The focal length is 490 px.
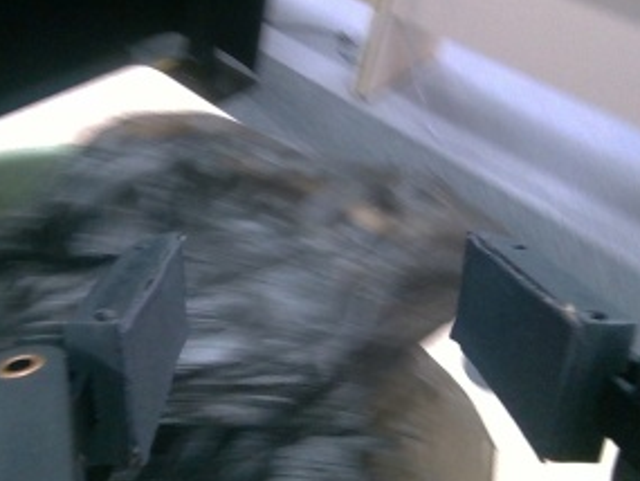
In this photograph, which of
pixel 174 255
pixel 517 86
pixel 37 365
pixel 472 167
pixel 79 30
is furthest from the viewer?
pixel 517 86

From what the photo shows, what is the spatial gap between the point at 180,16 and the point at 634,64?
51.43 inches

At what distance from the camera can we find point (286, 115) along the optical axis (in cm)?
167.8

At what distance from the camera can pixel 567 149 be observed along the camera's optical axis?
1850 mm

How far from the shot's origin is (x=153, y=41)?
1.54 meters

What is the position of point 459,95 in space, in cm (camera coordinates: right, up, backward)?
(54.6, 57.3, -196.6)

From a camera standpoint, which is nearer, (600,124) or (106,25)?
(106,25)

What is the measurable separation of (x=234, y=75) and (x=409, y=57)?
2.266ft

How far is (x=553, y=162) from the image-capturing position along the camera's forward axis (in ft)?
5.86

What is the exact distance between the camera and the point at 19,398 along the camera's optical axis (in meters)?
0.06

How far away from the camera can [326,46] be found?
204.3 cm

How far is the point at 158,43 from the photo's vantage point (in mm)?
1568

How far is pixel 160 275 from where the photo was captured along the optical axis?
0.09m

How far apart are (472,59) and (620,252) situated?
1071 mm

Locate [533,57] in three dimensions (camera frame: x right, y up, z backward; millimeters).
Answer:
(610, 527, -1443)

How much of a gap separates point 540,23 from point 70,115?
4.310 ft

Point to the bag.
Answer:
(286, 297)

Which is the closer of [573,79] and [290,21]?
[573,79]
